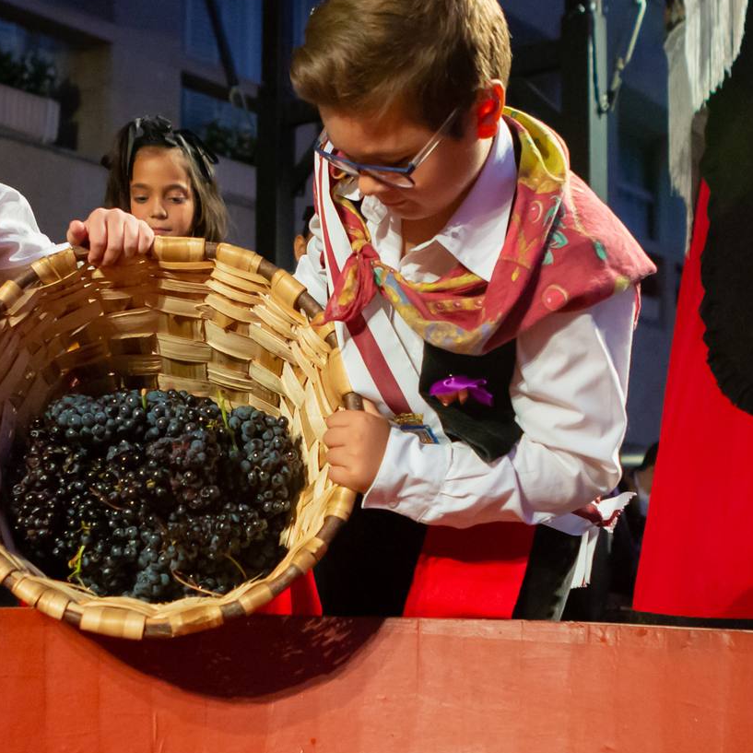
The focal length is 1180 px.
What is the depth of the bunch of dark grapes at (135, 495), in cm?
93.0
